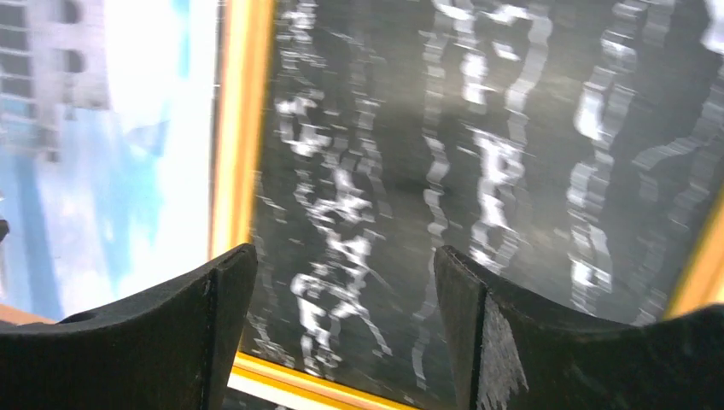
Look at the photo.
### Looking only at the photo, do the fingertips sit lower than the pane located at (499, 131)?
Yes.

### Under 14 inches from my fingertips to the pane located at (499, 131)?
Yes.

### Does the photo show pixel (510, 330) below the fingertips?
Yes.

